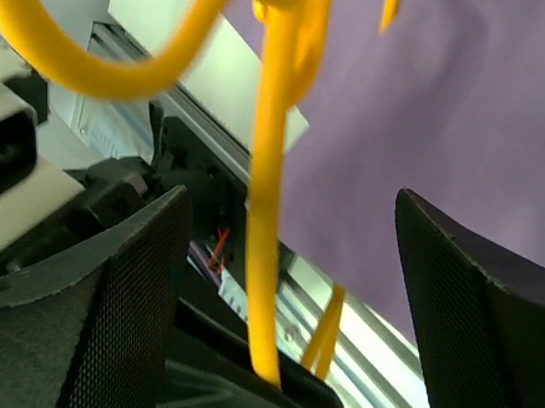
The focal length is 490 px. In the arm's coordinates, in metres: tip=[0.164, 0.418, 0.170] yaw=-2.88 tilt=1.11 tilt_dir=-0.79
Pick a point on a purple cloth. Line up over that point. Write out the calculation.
Purple cloth: at (526, 91)
Going straight down, the gripper lands at: (477, 186)
Offset right in the image ≈ 0.024 m
Offset up in the image ≈ 0.044 m
Image right, in the arm's axes = (cos(yaw), sin(yaw)) = (cos(-2.88), sin(-2.88)) = (-0.966, -0.259)
Image up, in the arm's axes = (-sin(yaw), cos(yaw)) = (0.259, -0.966)
Move = offset right × image right + offset up × image up = 0.024 × (-0.966, -0.259) + 0.044 × (0.259, -0.966) = (-0.012, -0.049) m
Goal = tip + move = (0.164, 0.418) + (-0.012, -0.049) = (0.152, 0.369) m
Length of the move = √((-0.012)² + (-0.049)²) = 0.050 m
Lined up before moving (within 0.02 m)? 0.050 ≥ 0.02, so no
